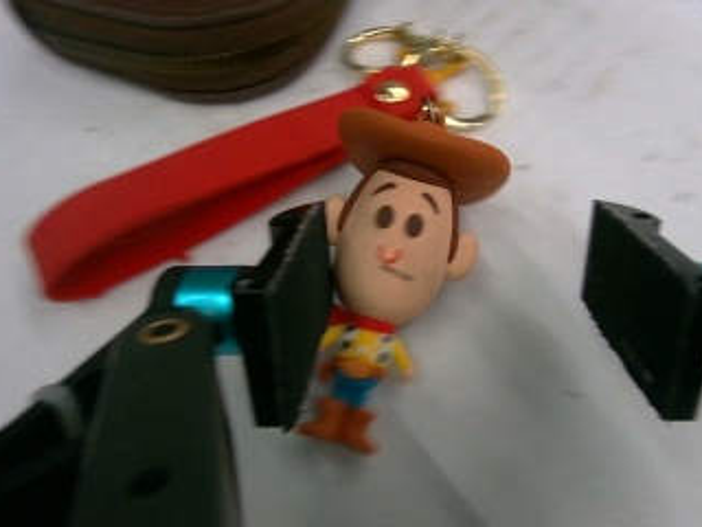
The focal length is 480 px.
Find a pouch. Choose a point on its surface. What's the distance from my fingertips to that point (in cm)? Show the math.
Where the fingertips would meet: pixel (458, 290), depth ≈ 11.2 cm
Pouch: pixel (213, 49), depth ≈ 12.7 cm
Forward = object depth - fingertip depth = 12.7 - 11.2 = 1.5 cm
Right of the fingertips ≈ -6.4 cm
Down from the fingertips ≈ -6.4 cm
Straight-line distance = sqrt(forward^2 + right^2 + down^2) = sqrt(1.5^2 + (-6.4)^2 + (-6.4)^2) = 9.2 cm
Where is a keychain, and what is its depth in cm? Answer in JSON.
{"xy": [128, 225], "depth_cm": 10.8}
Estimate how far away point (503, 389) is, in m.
0.105
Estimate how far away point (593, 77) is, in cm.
15.1
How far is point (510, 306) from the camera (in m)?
0.114
